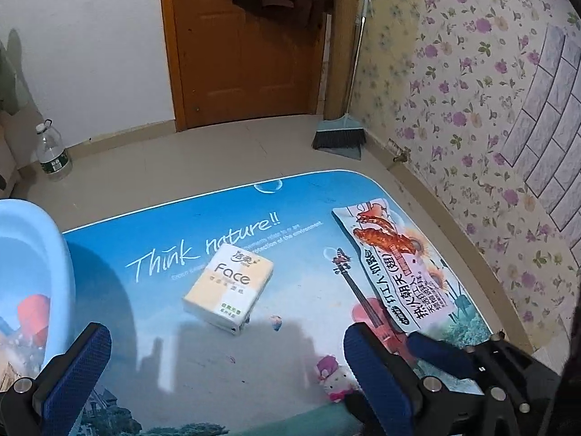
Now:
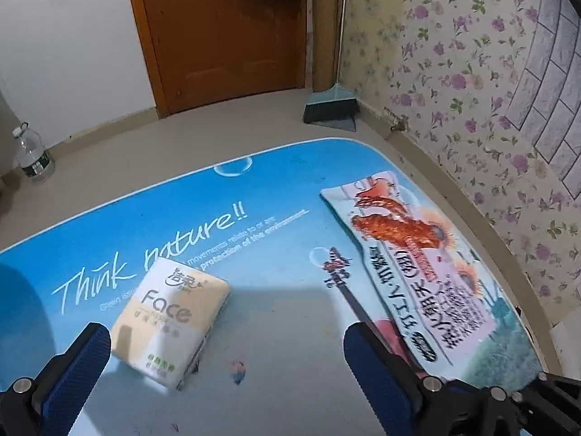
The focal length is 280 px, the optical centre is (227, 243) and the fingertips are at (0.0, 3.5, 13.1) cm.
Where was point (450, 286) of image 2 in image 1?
[421, 280]
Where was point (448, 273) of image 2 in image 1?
[420, 271]
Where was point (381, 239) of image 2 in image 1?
[373, 245]
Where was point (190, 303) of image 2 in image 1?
[249, 273]
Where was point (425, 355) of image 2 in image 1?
[401, 320]
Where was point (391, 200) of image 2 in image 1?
[382, 219]
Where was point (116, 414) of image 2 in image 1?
[188, 351]
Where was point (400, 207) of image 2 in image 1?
[389, 224]
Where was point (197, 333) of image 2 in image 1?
[254, 292]
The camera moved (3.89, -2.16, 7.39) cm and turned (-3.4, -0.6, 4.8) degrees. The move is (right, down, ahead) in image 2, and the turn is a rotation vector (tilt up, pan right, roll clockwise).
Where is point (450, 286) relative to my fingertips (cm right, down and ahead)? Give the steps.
Same point in image 1: (421, 280)
Lens distortion: too large to triangulate
Depth by eye ≈ 13.5 cm
Right of the camera ≈ 14.3 cm
Down from the camera ≈ 2.8 cm
Offset = (right, down, depth) − fingertips = (14.3, 2.8, 13.5) − (0.0, 3.5, 13.1) = (14.3, -0.7, 0.4) cm
Is that point where the fingertips would close? no
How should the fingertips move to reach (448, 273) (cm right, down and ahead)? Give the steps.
Same point in image 1: (420, 271)
Lens distortion: too large to triangulate
Depth by eye ≈ 13.8 cm
Right of the camera ≈ 14.3 cm
Down from the camera ≈ 1.9 cm
Offset = (right, down, depth) − fingertips = (14.3, 1.9, 13.8) − (0.0, 3.5, 13.1) = (14.3, -1.6, 0.7) cm
Is that point where the fingertips would close? no
